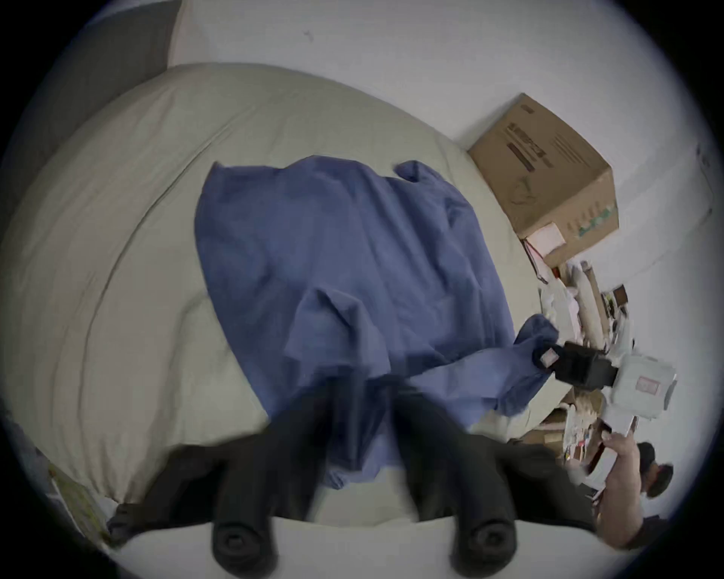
Operator: I want to know how far the surface at <391, 235> is from the camera.
Robot: Roughly 10.6 in.
Operator: Can you tell me which is farther away, the surface at <390, 166> or the surface at <407, 321>?
Robot: That would be the surface at <390, 166>.
Operator: Which is further off, the surface at <195, 173> or the surface at <432, 253>?
Robot: Looks like the surface at <432, 253>.
Operator: How far apart, point to point, are the surface at <407, 321> and the surface at <390, 166>?
Robot: I get 12.2 in.
